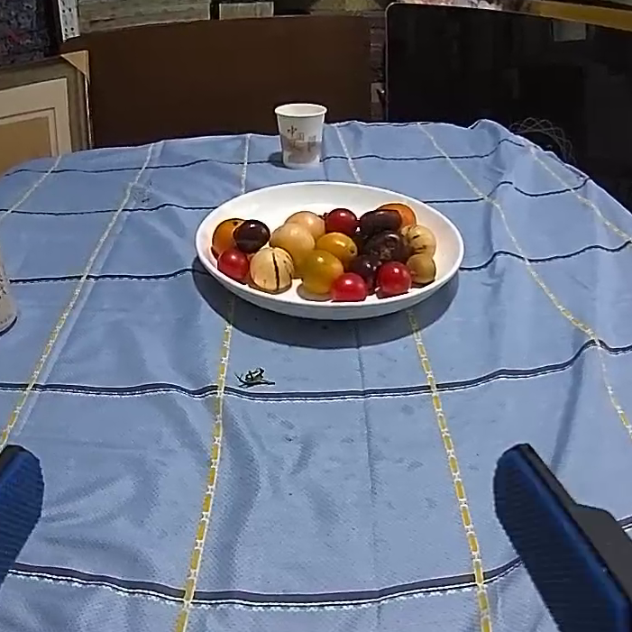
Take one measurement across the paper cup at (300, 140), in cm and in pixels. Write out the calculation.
Real size: about 9.0 cm
Edges: (300, 103), (300, 165)
Size in the image = 165 - 103 = 62 px
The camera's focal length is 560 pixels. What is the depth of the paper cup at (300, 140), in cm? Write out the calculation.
Distance from the camera = focal length * real size / size in the image = 560 * 9.0 / 62 = 81.3 cm
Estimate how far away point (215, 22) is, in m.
1.447
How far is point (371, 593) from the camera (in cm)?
25.9
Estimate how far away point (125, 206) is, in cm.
69.6
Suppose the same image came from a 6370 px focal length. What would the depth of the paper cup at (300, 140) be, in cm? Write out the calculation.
Distance from the camera = focal length * real size / size in the image = 6370 * 9.0 / 62 = 924.7 cm
